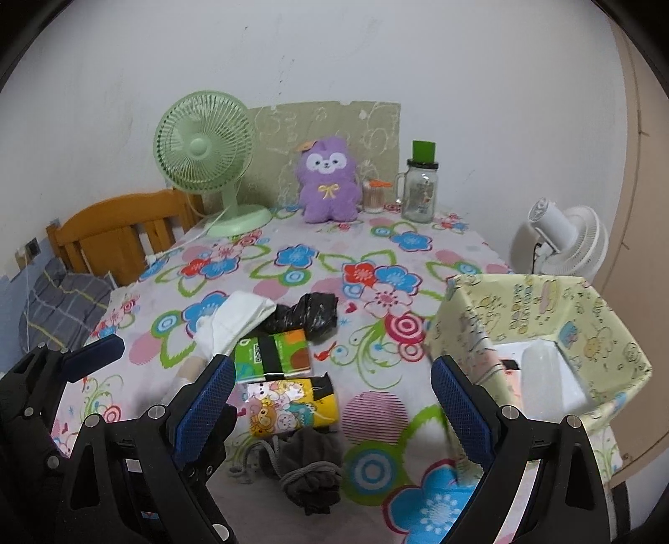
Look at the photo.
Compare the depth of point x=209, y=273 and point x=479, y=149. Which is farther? point x=479, y=149
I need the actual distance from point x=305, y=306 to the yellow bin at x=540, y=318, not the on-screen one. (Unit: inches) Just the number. 10.3
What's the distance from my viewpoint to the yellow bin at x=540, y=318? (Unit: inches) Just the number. 8.5
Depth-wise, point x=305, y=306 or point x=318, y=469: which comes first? point x=318, y=469
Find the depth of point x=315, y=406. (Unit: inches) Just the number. 7.4
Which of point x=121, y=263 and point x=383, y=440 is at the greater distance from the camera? point x=121, y=263
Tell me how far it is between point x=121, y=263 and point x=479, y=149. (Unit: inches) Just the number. 49.6
